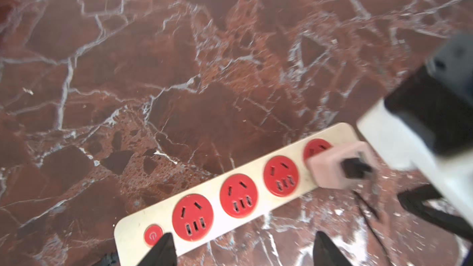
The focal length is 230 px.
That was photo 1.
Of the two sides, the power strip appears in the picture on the left.
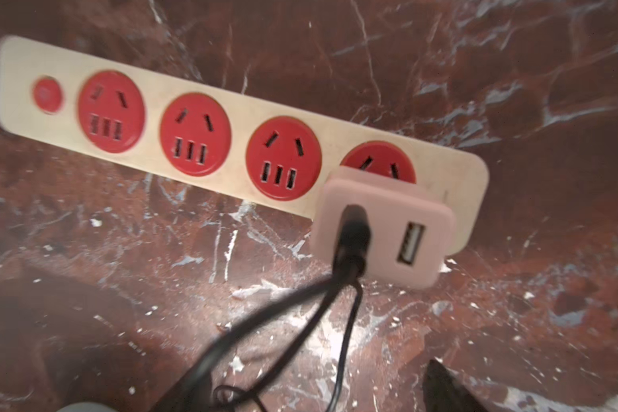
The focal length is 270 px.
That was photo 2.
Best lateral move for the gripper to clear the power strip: left.
